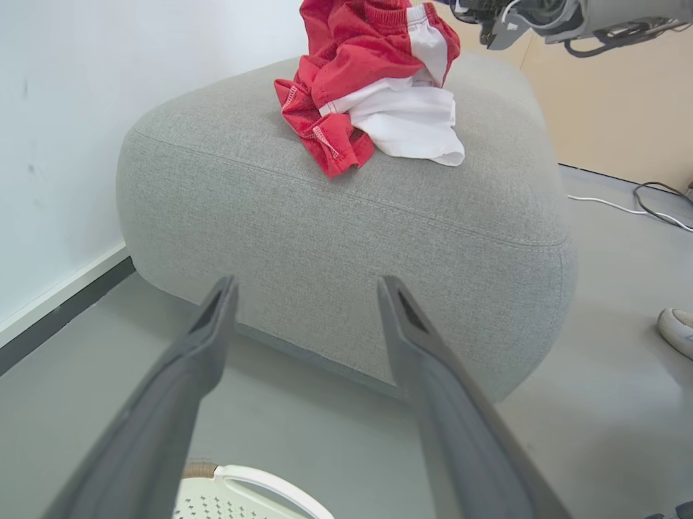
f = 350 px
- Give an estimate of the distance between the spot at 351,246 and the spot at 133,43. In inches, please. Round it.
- approx. 19 inches
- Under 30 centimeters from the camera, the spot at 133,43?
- no
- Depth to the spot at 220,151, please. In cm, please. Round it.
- approx. 38 centimeters
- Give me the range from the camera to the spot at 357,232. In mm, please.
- approx. 358 millimeters
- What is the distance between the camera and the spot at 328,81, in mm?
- approx. 358 millimeters
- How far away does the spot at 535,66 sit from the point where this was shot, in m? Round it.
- approx. 1.22 meters
